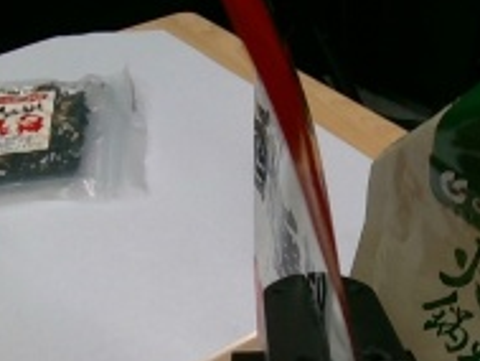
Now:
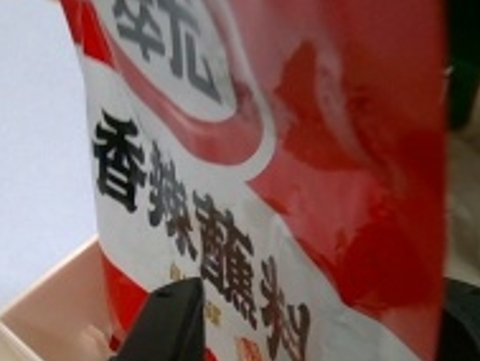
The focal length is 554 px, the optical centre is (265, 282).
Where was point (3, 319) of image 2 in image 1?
out of view
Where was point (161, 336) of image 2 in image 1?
on the gripper
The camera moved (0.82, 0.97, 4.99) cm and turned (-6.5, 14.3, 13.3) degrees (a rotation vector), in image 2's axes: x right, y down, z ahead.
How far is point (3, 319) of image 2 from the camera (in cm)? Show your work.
Same point in image 1: out of view, so can't triangulate
Depth ≈ 18.3 cm
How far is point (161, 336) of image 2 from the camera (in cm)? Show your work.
Same point in image 1: it moves with the camera, so can't triangulate
Depth ≈ 8.0 cm
